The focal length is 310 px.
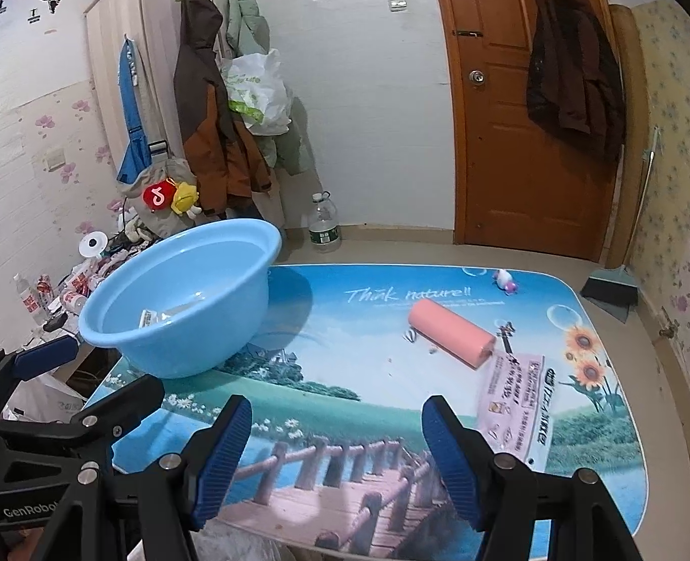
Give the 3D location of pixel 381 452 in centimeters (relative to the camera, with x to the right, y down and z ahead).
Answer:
(2.8, 12.5, 20.0)

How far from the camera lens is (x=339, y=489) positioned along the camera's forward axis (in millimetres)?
178

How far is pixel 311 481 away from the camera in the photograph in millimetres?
185

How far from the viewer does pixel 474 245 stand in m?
1.586

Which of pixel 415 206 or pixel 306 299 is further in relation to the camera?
pixel 415 206

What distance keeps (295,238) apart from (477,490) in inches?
74.34

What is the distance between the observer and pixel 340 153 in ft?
5.044

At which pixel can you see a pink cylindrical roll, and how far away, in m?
(450, 332), 0.267 m

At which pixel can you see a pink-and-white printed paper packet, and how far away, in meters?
(516, 399), 0.211 meters

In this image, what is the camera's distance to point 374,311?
13.82 inches

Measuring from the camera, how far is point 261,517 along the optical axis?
16.1 cm

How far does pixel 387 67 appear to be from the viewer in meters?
1.211

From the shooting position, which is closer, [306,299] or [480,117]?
[306,299]

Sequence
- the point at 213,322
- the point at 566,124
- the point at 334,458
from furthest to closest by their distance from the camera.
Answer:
the point at 566,124 → the point at 213,322 → the point at 334,458

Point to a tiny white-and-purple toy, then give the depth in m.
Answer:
(503, 279), 0.348 m

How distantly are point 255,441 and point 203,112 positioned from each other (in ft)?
3.489

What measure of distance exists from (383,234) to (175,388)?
1.540 metres

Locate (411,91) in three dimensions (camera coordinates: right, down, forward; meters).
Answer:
(0.318, -0.910, 1.254)

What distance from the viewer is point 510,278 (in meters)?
0.345

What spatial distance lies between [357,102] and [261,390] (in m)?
1.481
